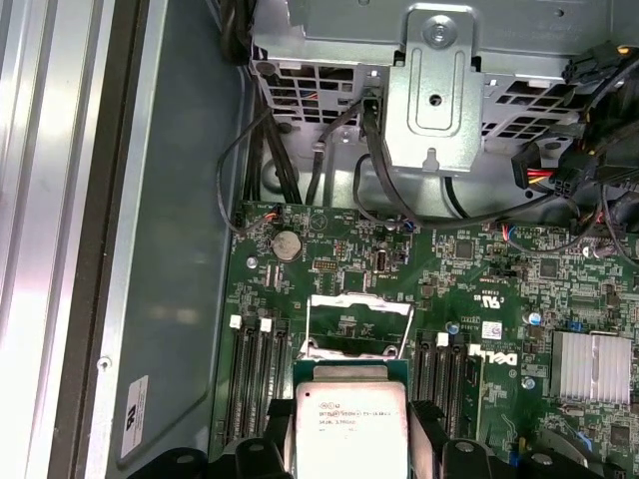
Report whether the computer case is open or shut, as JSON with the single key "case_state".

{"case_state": "open"}

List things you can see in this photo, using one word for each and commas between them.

motherboard, processor, heatsink, cables, battery, gripper, sticker, slots

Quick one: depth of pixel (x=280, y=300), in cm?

27.6

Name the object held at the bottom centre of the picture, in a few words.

a computer processor (CPU)

